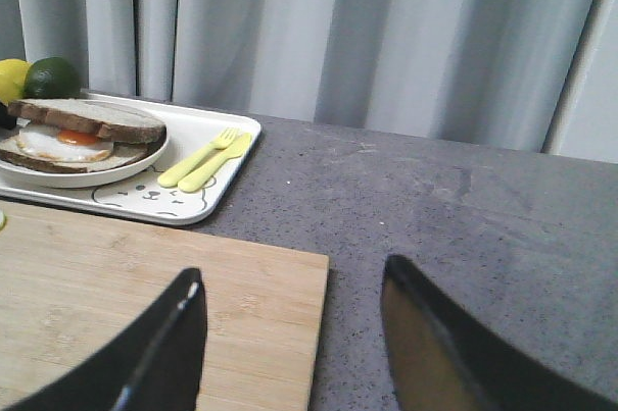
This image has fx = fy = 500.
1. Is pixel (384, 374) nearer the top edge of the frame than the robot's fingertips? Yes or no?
No.
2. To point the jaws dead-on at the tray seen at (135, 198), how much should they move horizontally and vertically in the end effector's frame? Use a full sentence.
The alignment correction needed for the tray seen at (135, 198) in the end effector's frame is 15.9cm to the left and 14.1cm down.
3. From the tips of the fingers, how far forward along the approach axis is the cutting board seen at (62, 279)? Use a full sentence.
The approach depth from the fingertips to the cutting board is about 21.9cm.
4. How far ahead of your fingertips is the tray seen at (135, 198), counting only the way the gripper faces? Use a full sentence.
In the pointing direction, the distance still to close between the jaws and the tray seen at (135, 198) is 36.2cm.
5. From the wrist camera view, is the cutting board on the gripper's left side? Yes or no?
yes
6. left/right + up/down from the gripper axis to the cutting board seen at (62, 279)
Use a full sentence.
Aligning the claw with the cutting board seen at (62, 279) in the end effector's frame takes 17.0cm to the left and 14.1cm down.
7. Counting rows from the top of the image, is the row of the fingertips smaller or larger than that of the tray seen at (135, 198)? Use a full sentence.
The row number is larger for the fingertips.
